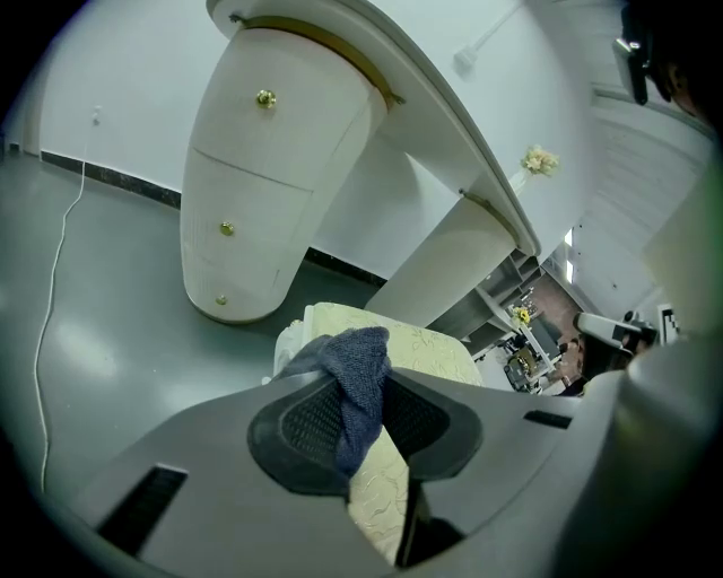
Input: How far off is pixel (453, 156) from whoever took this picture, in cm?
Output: 34.8
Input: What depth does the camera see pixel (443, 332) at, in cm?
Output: 125.5
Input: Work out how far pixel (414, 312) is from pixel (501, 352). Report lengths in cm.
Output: 362.6
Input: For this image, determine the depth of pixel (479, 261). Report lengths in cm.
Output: 51.4
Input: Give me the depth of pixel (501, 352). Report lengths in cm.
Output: 281.4
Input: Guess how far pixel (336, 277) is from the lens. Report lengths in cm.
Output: 100.1
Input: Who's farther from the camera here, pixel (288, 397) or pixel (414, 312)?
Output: pixel (414, 312)
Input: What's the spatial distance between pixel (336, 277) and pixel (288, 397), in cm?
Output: 94.9
